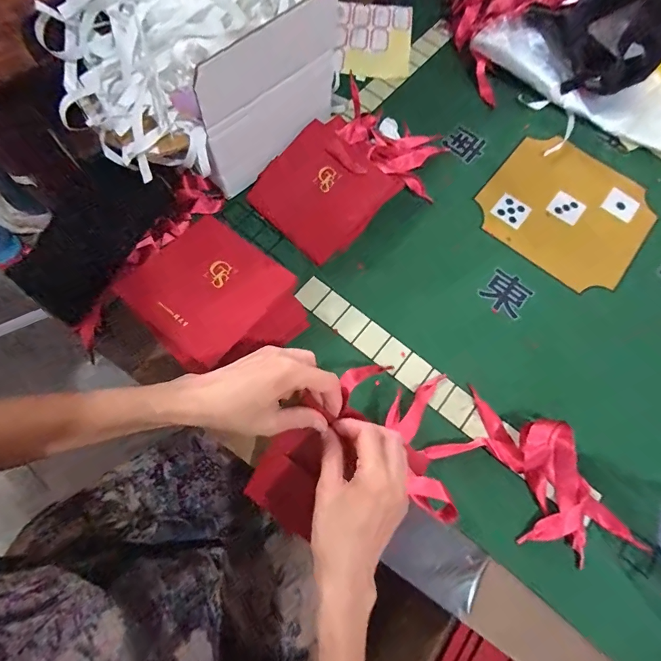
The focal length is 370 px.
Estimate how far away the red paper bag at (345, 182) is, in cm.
49.9
